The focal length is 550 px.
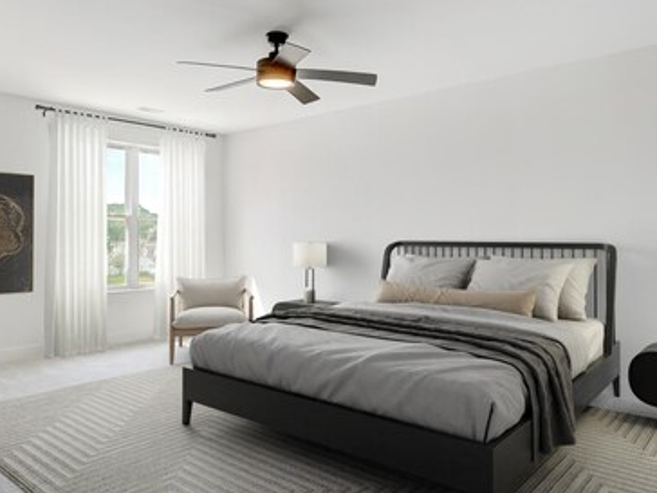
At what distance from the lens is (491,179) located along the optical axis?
4949 mm

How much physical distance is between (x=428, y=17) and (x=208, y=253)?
14.9 feet

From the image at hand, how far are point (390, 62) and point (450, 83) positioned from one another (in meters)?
0.94

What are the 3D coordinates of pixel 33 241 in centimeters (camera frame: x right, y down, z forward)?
(-301, -6, 541)

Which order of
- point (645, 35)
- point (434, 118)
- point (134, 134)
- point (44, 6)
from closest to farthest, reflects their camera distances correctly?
point (44, 6) < point (645, 35) < point (434, 118) < point (134, 134)

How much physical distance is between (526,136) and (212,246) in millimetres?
4126

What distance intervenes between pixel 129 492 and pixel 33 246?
3.59 m

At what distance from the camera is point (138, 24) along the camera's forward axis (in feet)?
11.3

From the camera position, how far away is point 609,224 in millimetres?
4359

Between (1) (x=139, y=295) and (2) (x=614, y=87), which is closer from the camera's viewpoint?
(2) (x=614, y=87)

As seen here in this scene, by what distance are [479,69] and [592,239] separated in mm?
1640

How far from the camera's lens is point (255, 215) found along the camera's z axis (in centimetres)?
689

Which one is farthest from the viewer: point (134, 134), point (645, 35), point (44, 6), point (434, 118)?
point (134, 134)

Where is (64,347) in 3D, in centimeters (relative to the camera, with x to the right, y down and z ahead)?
(-272, 103, 551)

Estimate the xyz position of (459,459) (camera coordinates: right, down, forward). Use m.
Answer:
(0.55, 0.91, 2.42)

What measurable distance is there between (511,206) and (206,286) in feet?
10.5

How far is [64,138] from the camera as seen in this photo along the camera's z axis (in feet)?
18.0

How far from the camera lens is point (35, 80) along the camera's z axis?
183 inches

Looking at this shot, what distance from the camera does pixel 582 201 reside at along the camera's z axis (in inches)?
176

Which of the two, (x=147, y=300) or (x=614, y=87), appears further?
(x=147, y=300)

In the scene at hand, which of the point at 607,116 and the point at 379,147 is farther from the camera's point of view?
the point at 379,147

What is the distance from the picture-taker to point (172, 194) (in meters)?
6.51

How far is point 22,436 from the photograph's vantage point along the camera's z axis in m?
3.37
